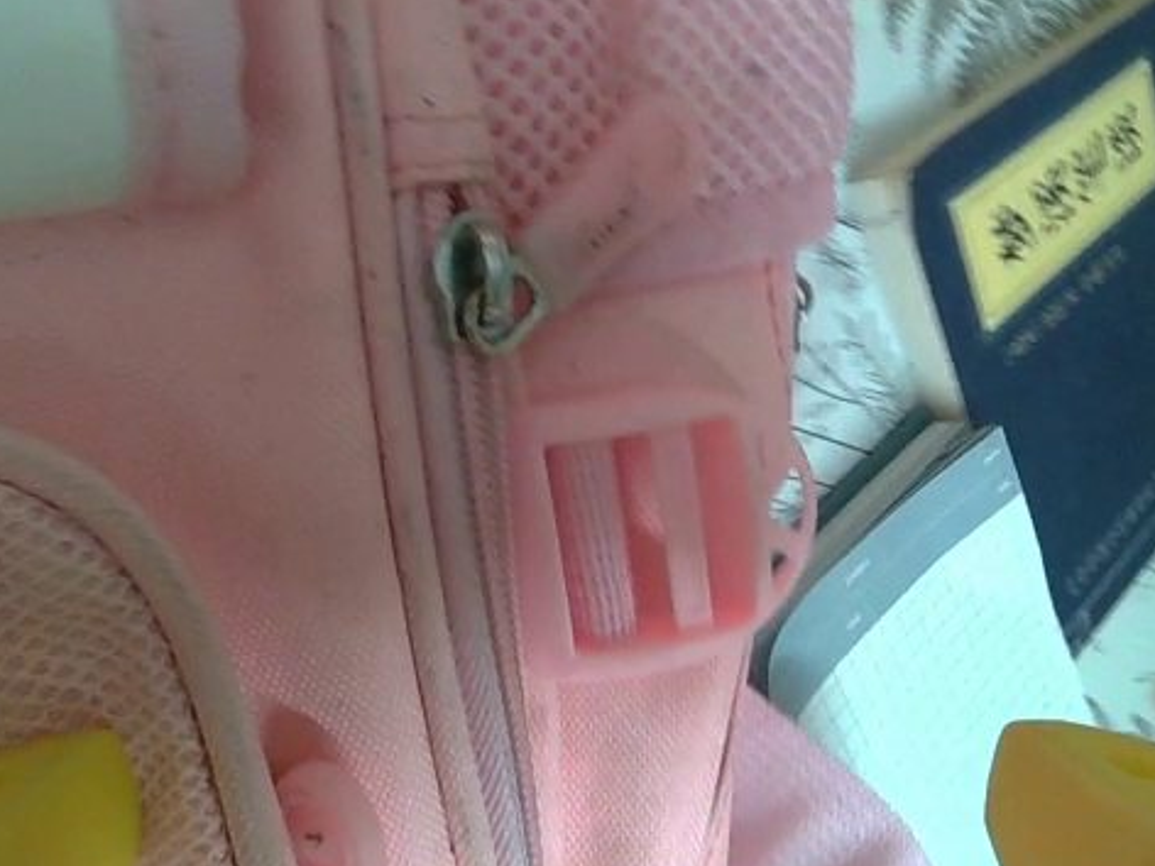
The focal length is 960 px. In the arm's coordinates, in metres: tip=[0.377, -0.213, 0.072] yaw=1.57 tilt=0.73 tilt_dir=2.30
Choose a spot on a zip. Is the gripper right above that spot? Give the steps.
Zip: pixel (483, 289)
Going straight down, the gripper lands at: (481, 731)
Error right in the picture ≈ -0.003 m
Error up in the picture ≈ 0.048 m
Picture right, in the arm's axes = (cos(yaw), sin(yaw)) = (cos(1.57), sin(1.57)) = (0.001, 1.000)
Picture up, in the arm's axes = (-sin(yaw), cos(yaw)) = (-1.000, 0.001)
Move = error right × picture right + error up × picture up = -0.003 × (0.001, 1.000) + 0.048 × (-1.000, 0.001) = (-0.048, -0.003) m
Target = tip + move = (0.377, -0.213) + (-0.048, -0.003) = (0.329, -0.216) m
Distance to move = √((-0.048)² + (-0.003)²) = 0.048 m
Lined up (within 0.02 m)? 0.048 ≥ 0.02, so no
